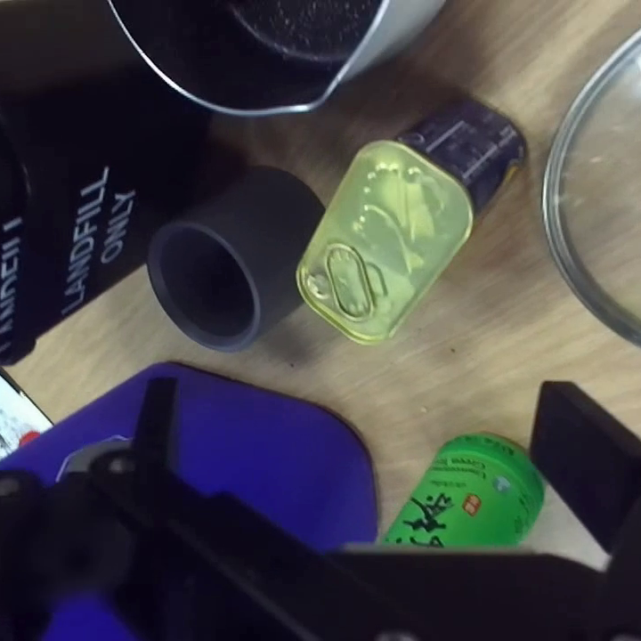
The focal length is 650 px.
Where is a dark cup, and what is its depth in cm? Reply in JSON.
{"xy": [276, 236], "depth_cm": 36.7}
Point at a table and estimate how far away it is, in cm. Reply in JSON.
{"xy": [488, 356], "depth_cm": 36.7}
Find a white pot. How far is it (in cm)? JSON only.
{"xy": [393, 44], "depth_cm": 28.5}
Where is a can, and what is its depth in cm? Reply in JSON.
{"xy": [409, 240], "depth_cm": 27.0}
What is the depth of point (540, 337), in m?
0.342
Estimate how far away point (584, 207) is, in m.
0.300
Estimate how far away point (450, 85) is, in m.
0.320
